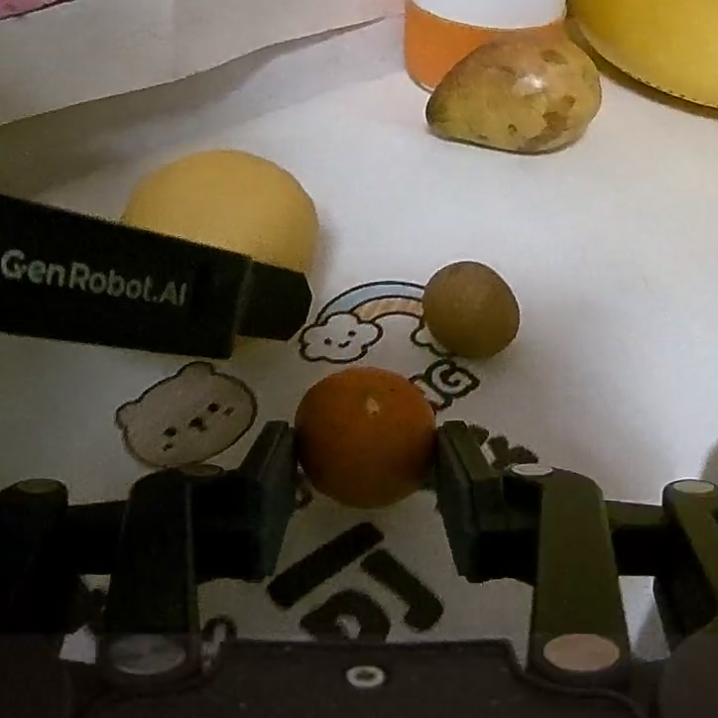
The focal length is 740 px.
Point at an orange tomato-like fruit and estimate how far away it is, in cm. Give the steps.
Location: (365, 426)
Endpoints: (364, 368), (364, 508)
Size in pixels = 508 - 368 = 140 px
Real size ~ 2.7 cm
Distance = focal length * real size / size in pixels = 740 * 2.7 / 140 = 14.3 cm
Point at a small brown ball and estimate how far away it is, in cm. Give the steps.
Location: (469, 305)
Endpoints: (444, 267), (496, 354)
Size in pixels = sqrt((496 - 444)**2 + (354 - 267)**2) = 101 px
Real size ~ 3.0 cm
Distance = focal length * real size / size in pixels = 740 * 3.0 / 101 = 22.0 cm
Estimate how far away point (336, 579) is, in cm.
16.2
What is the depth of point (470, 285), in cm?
21.3
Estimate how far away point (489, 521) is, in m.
0.098
